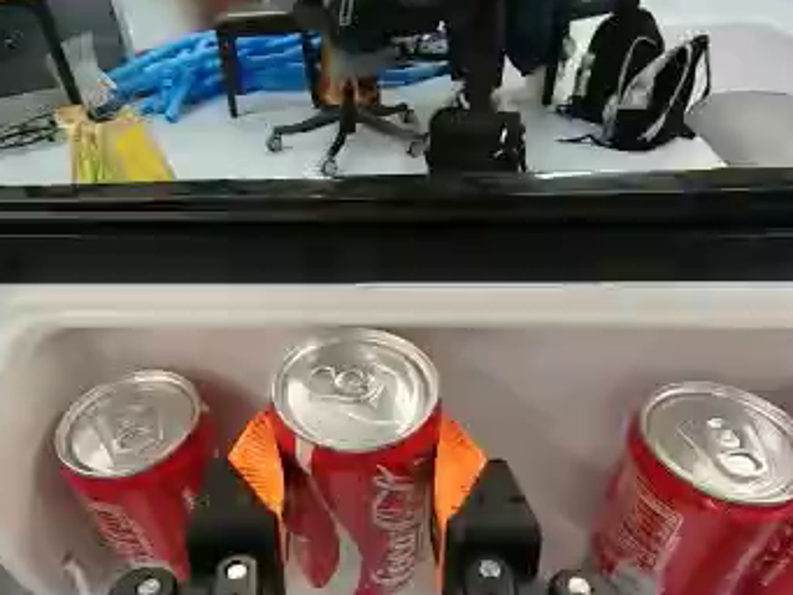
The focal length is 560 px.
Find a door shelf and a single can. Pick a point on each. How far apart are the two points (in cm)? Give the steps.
Door shelf: pixel (547, 352), depth ≈ 20.7 cm
Single can: pixel (136, 466), depth ≈ 19.6 cm
Difference across the image ≈ 15.4 cm
Depth difference = 20.7 - 19.6 = 1.1 cm
Total distance = √(difference across the image² + depth difference²) = √(15.4² + 1.1²) = 15.4 cm
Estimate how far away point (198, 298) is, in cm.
20.4
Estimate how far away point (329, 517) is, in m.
0.186
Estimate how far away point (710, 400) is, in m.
0.202
